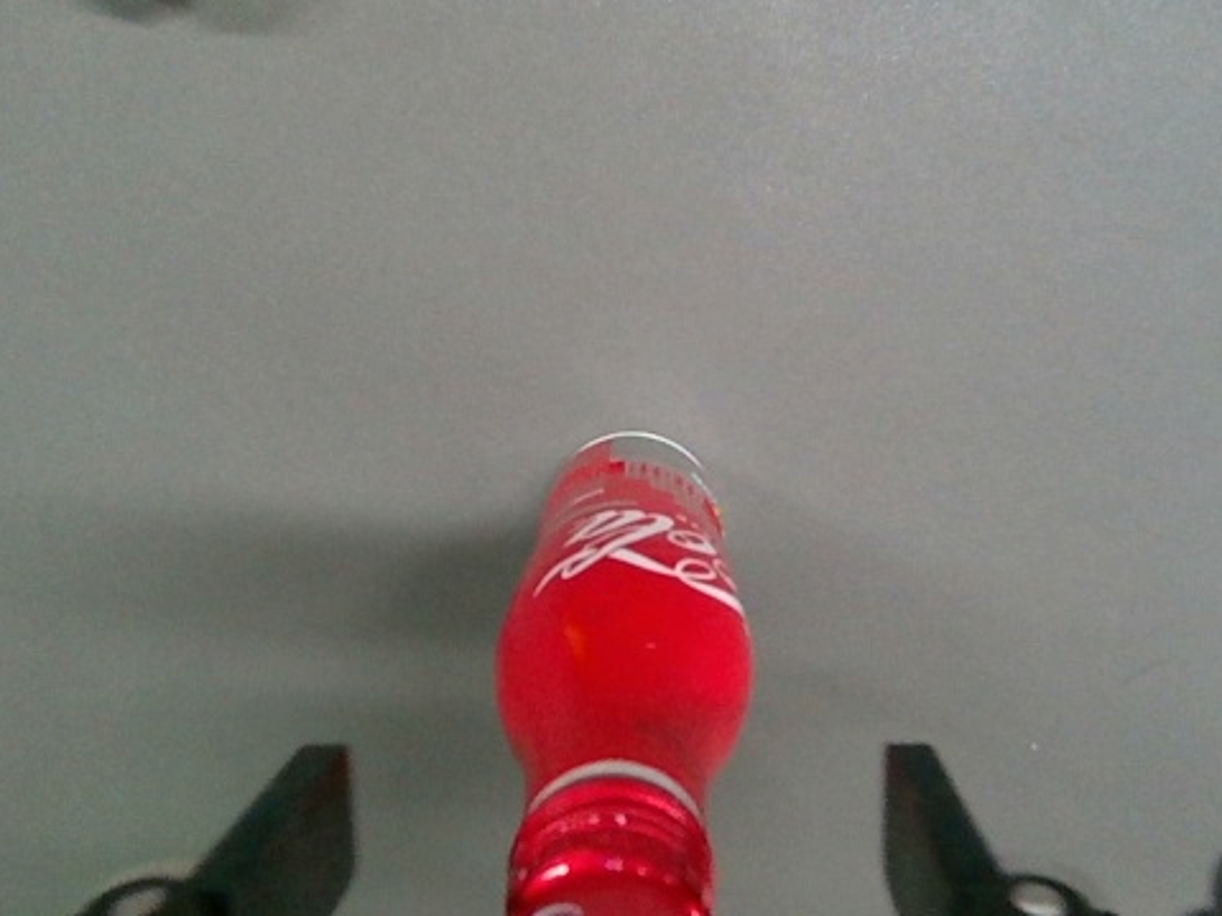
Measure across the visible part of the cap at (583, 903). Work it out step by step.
Real span: about 2.3 cm
Edge pixels: (511, 903), (710, 903)
Span in pixels = 710 - 511 = 199 px
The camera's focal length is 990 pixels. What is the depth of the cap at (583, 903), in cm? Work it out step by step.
Depth = focal length * real span / span in pixels = 990 * 2.3 / 199 = 11.4 cm
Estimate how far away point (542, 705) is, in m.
0.154
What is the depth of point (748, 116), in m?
0.278
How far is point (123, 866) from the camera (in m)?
0.317
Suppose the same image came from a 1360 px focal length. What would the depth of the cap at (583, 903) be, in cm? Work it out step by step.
Depth = focal length * real span / span in pixels = 1360 * 2.3 / 199 = 15.7 cm
